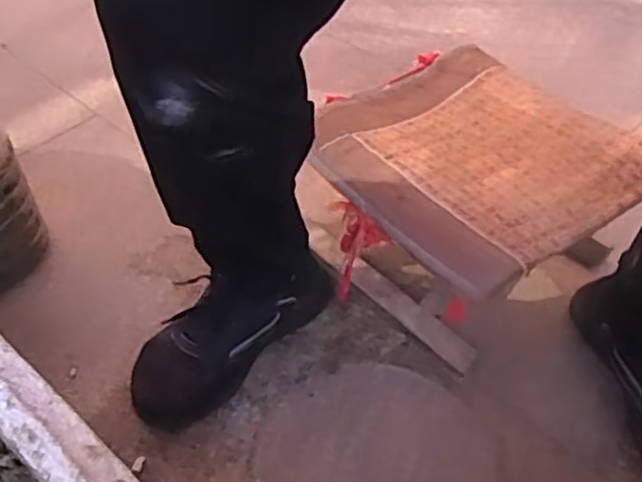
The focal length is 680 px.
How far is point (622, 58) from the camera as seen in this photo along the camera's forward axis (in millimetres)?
1139

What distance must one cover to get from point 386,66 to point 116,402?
2.385 ft

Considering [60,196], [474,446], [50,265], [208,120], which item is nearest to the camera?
[208,120]

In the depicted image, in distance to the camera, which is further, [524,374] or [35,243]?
[35,243]

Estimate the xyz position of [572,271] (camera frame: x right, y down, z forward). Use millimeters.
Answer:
(288, 37, 808)

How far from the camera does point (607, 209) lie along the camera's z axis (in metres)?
0.674

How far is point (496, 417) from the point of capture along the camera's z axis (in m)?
0.680

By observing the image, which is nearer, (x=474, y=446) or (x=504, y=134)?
(x=474, y=446)

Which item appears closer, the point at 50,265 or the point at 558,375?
the point at 558,375

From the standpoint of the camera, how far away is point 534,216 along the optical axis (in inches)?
25.44

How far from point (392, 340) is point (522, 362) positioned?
135 mm

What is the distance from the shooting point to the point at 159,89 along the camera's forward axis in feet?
1.399

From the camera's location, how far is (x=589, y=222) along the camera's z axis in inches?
26.12

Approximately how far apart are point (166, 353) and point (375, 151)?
0.295 metres

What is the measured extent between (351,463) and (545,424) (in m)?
0.197

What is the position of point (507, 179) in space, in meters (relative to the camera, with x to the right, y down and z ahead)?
(0.179, -0.058, 0.680)

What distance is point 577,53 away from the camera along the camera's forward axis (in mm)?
1153

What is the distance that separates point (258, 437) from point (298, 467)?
0.167ft

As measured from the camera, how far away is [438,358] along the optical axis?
28.75 inches

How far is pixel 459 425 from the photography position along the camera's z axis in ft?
2.211

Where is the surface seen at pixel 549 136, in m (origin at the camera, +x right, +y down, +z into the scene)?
(0.232, -0.106, 0.722)

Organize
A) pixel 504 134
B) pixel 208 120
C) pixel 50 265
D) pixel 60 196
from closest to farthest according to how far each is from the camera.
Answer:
pixel 208 120 → pixel 504 134 → pixel 50 265 → pixel 60 196

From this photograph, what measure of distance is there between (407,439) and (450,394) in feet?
0.223
